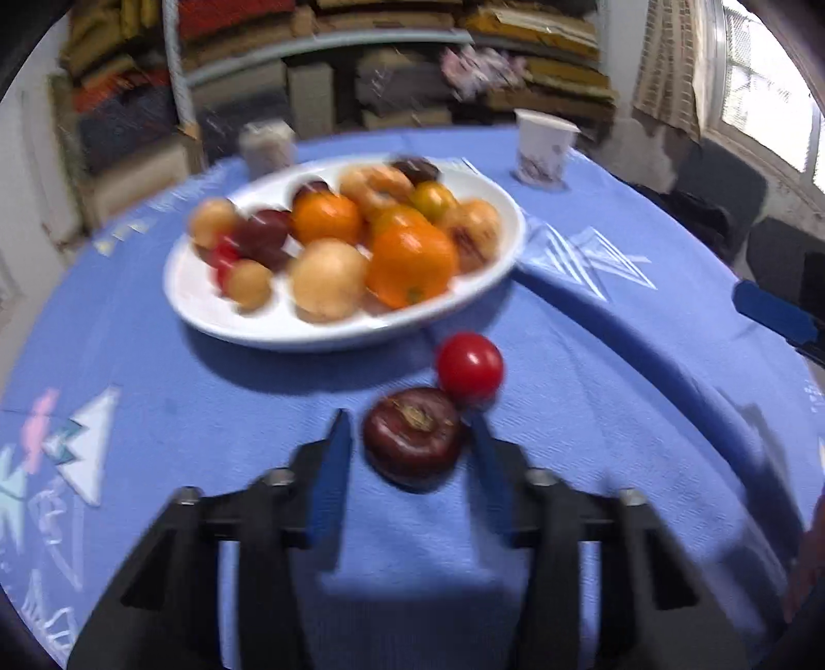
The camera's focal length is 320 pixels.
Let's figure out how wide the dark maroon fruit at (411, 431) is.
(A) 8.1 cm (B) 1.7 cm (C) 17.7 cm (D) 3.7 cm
(D) 3.7 cm
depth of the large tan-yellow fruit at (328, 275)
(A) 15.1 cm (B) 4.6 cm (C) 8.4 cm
(A) 15.1 cm
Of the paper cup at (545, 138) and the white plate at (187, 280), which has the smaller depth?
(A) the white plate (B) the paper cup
(A) the white plate
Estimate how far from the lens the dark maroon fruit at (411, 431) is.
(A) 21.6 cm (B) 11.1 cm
(B) 11.1 cm
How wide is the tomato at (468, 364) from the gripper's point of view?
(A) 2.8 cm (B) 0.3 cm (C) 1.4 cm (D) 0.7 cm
(A) 2.8 cm
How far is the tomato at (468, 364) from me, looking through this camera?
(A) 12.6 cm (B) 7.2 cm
(A) 12.6 cm
